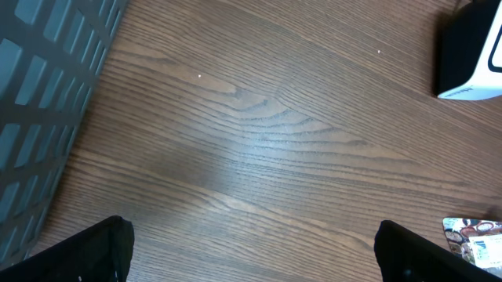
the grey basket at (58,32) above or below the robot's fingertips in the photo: Above.
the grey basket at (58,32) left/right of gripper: Left.
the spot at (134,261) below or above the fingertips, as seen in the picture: Below.
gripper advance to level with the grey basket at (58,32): 0.078 meters.
